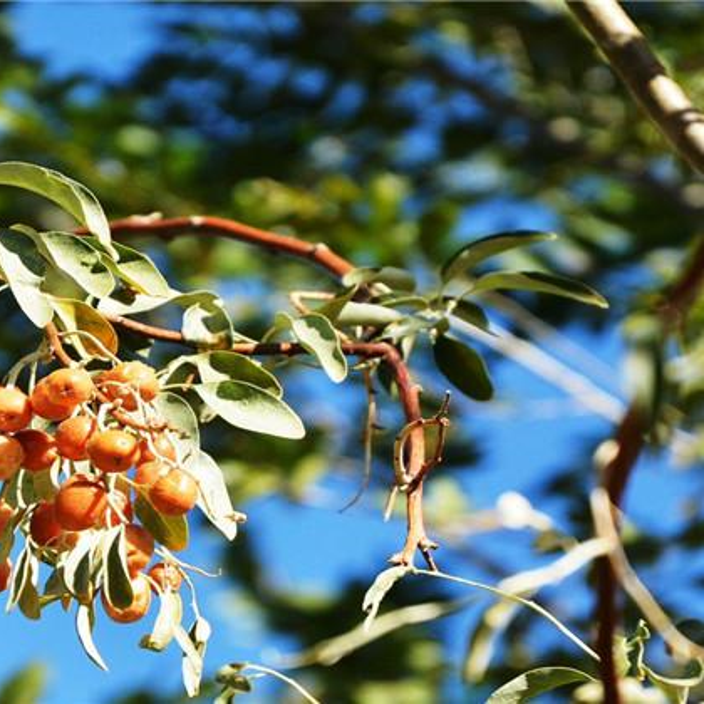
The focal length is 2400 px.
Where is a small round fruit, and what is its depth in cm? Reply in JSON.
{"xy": [129, 384], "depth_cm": 50.0}
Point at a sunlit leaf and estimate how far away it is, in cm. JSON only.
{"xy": [490, 250], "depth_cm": 61.3}
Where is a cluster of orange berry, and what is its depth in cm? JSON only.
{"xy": [88, 466], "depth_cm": 50.6}
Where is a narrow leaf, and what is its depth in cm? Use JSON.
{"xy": [47, 190], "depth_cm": 51.8}
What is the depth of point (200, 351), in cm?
55.1
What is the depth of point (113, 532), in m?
0.490
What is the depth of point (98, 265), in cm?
51.7
